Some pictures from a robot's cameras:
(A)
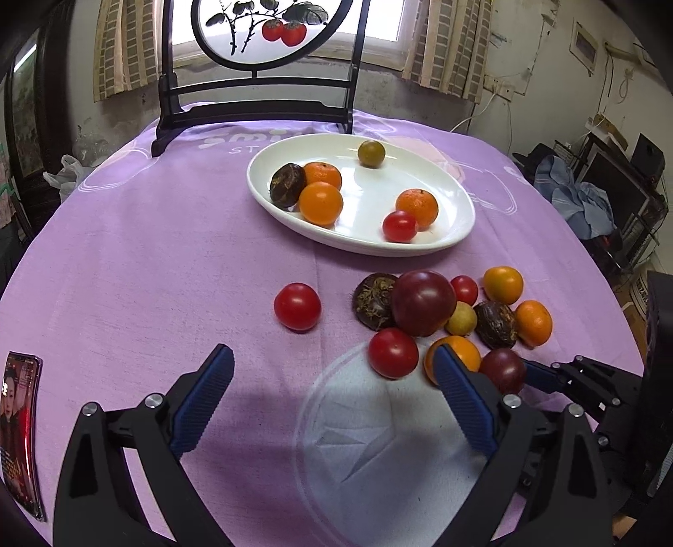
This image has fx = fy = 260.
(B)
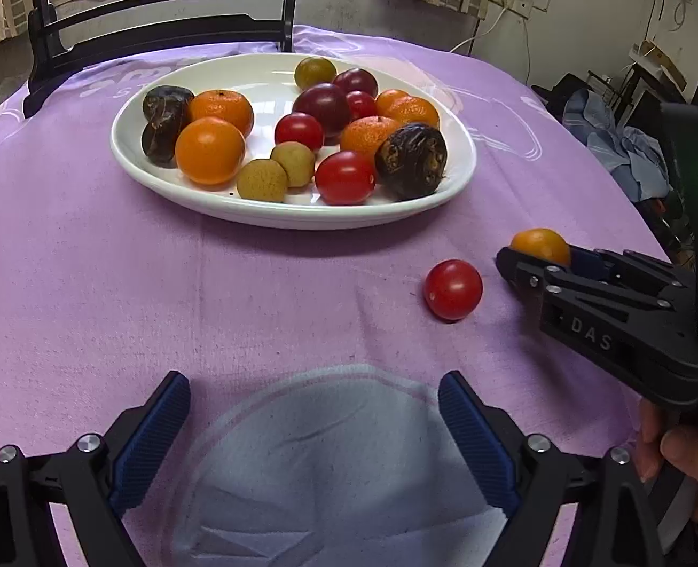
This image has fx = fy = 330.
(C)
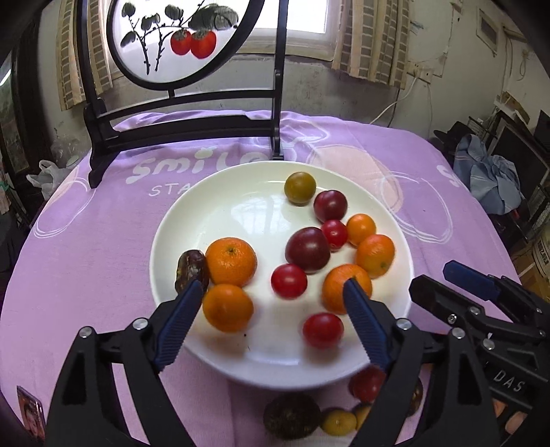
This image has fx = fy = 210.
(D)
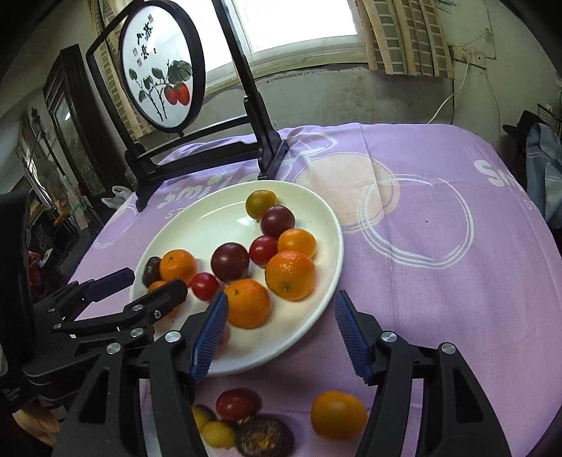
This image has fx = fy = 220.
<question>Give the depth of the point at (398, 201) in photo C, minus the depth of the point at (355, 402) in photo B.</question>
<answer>0.147 metres</answer>
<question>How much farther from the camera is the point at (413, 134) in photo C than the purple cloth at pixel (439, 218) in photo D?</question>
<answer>0.243 metres</answer>
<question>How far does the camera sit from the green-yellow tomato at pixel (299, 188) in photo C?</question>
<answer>approx. 0.243 metres</answer>
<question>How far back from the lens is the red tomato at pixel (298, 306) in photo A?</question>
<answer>approx. 0.160 metres</answer>
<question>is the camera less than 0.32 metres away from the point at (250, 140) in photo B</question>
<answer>yes</answer>
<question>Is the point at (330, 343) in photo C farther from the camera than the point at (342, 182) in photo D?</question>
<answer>no</answer>
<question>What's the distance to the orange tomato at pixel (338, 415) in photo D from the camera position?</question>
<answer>approx. 0.100 metres</answer>
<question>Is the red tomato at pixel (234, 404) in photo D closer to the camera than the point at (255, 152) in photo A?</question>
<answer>yes</answer>
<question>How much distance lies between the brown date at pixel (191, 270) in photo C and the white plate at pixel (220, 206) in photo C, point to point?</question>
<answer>approx. 0.109 metres</answer>
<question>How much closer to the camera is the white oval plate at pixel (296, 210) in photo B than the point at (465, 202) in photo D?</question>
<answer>0.070 metres</answer>
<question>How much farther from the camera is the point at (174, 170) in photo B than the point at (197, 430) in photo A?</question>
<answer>0.101 metres</answer>
